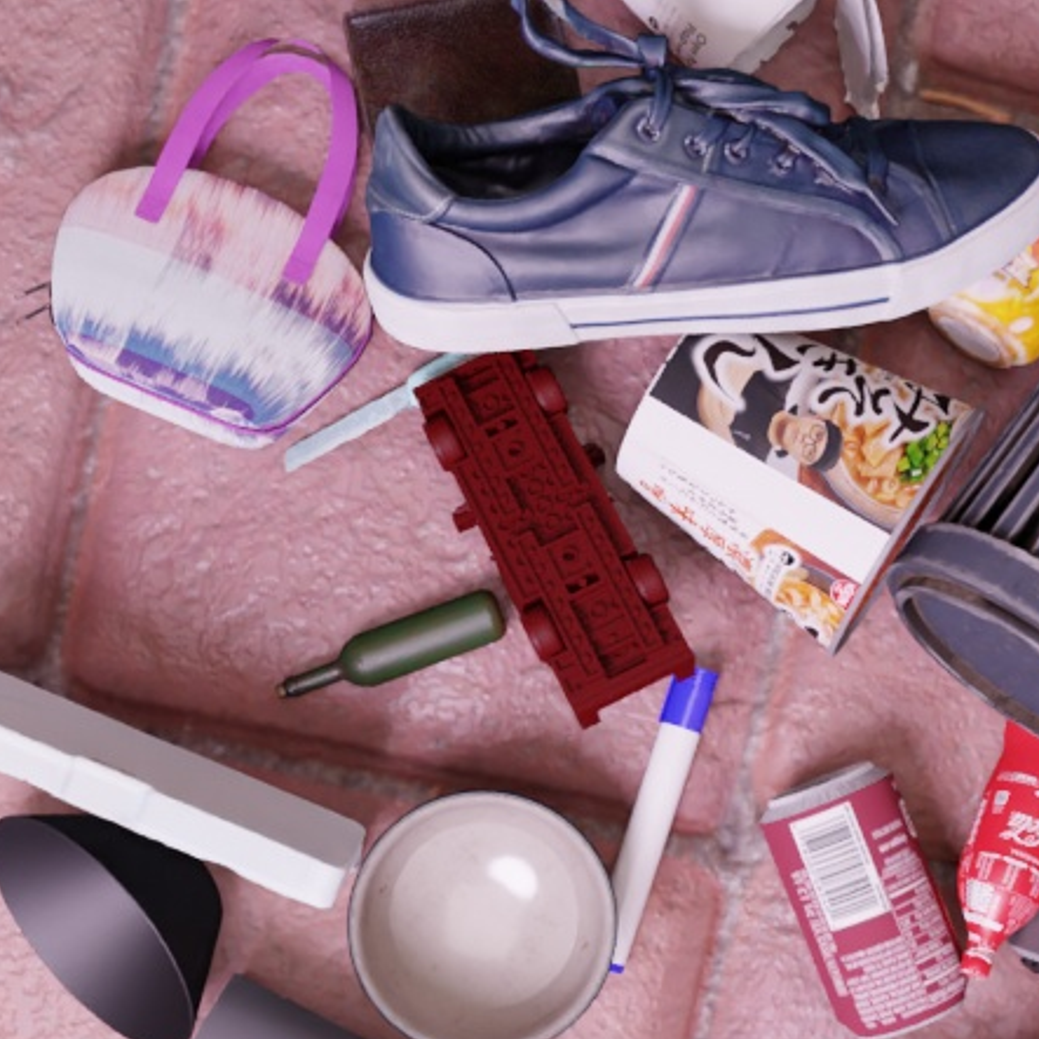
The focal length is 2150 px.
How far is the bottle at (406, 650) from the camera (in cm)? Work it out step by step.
Opposite edges: (278, 693), (504, 607)
Real size across the view ≈ 10.8 cm
Size in pixels = √((504 − 278)² + (693 − 607)²) = 242 px
Distance = focal length × real size ÷ size in pixels = 2150 × 10.8 ÷ 242 = 96.0 cm
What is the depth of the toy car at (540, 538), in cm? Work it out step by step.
Opposite edges: (460, 365), (633, 693)
Real size across the view ≈ 16.2 cm
Size in pixels = √((633 − 460)² + (693 − 365)²) = 371 px
Distance = focal length × real size ÷ size in pixels = 2150 × 16.2 ÷ 371 = 93.9 cm
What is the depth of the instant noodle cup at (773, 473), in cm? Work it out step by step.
Opposite edges: (653, 376), (908, 534)
Real size across the view ≈ 12.9 cm
Size in pixels = √((908 − 653)² + (534 − 376)²) = 300 px
Distance = focal length × real size ÷ size in pixels = 2150 × 12.9 ÷ 300 = 92.5 cm
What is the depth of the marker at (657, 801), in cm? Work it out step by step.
Opposite edges: (700, 665), (611, 972)
Real size across the view ≈ 14.4 cm
Size in pixels = √((700 − 611)² + (972 − 665)²) = 320 px
Distance = focal length × real size ÷ size in pixels = 2150 × 14.4 ÷ 320 = 96.8 cm
